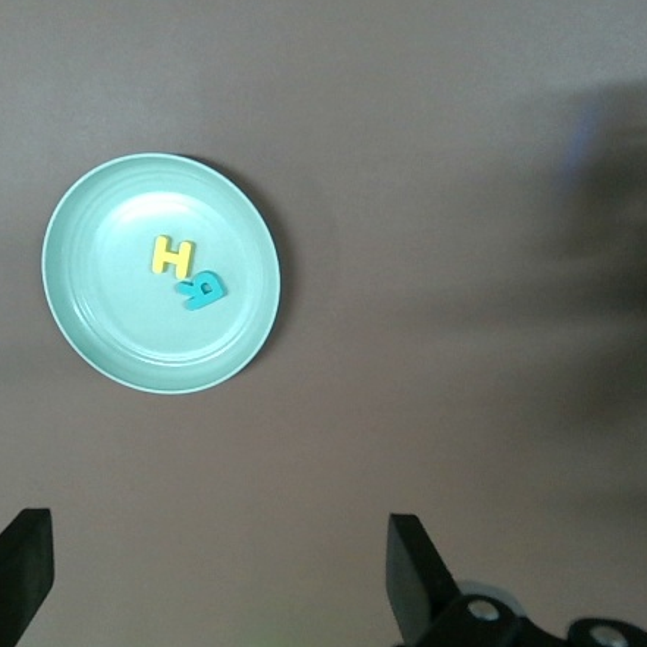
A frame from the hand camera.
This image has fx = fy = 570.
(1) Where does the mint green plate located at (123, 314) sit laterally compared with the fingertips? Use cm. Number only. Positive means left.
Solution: 10.6
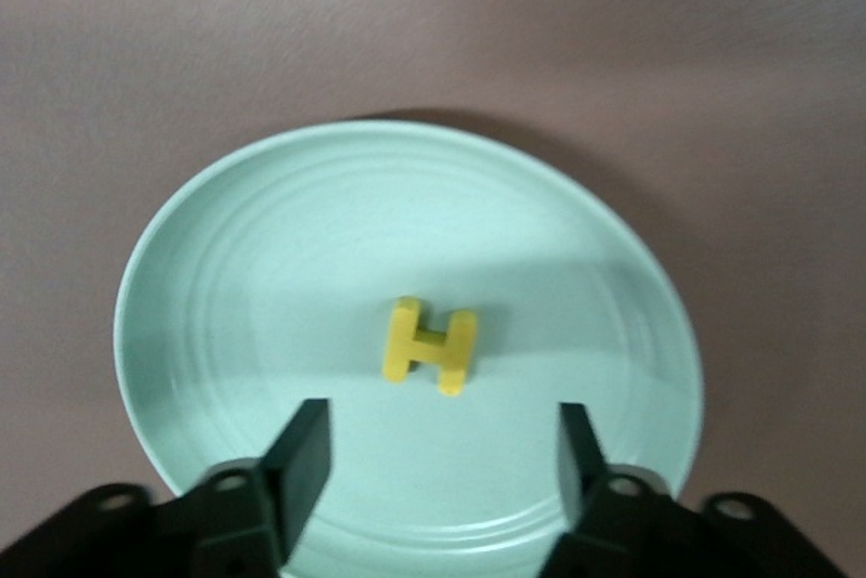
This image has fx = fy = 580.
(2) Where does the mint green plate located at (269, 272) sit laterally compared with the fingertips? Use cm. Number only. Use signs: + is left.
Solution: 6.5
